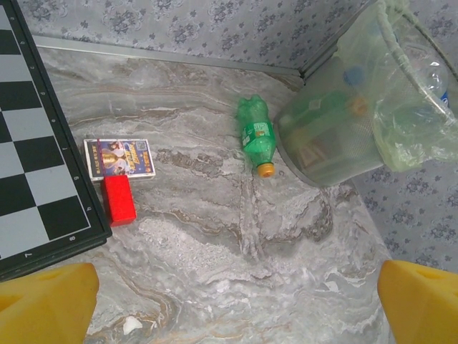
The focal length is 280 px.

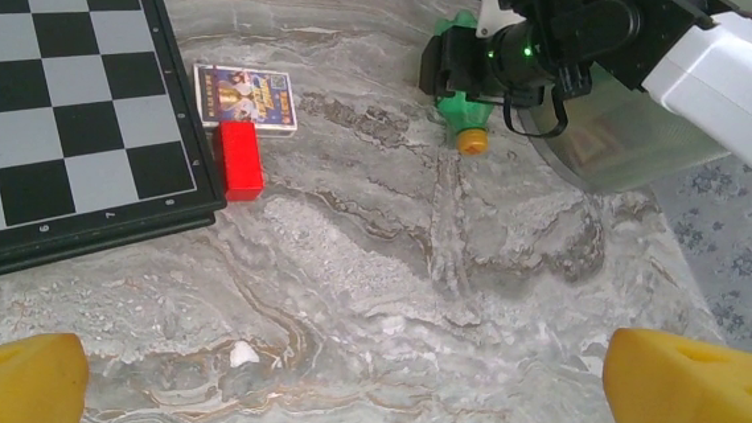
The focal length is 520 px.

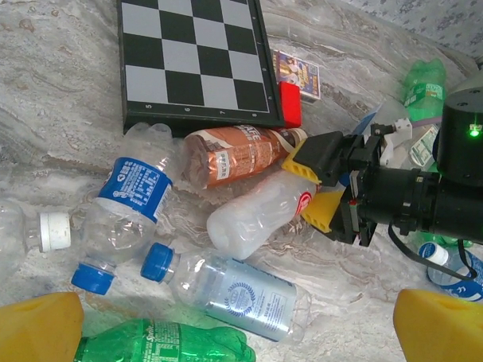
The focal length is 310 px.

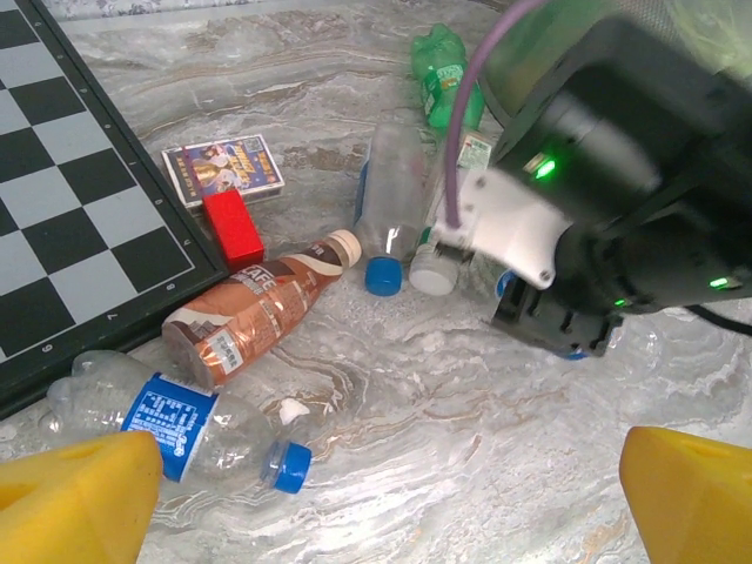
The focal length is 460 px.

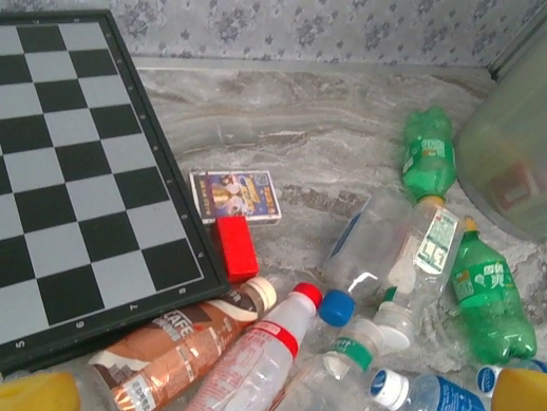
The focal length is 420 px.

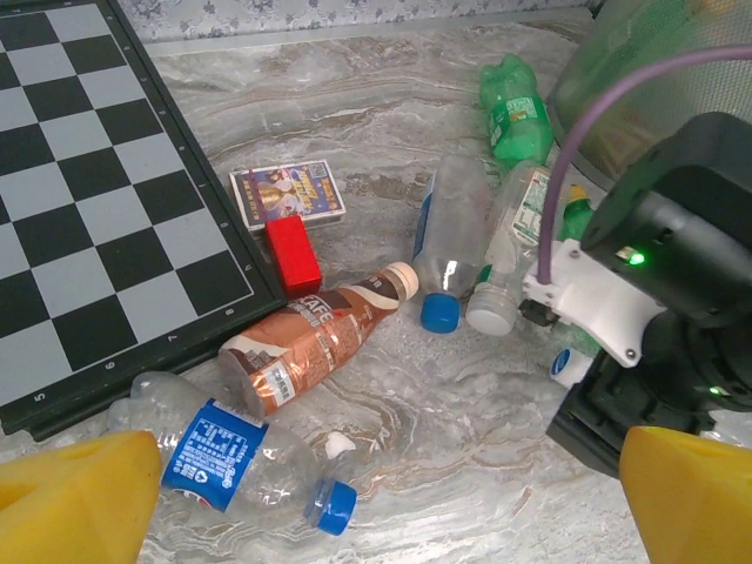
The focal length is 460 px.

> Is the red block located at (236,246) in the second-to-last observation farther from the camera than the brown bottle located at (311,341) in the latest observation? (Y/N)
Y.
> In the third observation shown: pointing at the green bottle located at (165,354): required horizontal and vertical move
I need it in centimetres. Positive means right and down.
(-5.3, 13.8)
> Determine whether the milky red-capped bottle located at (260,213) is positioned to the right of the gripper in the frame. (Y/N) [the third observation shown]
Y.
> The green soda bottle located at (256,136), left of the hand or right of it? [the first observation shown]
right
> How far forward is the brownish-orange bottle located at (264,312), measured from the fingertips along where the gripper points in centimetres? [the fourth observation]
20.3
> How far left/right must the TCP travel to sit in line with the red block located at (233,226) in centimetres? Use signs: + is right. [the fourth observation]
-12.2
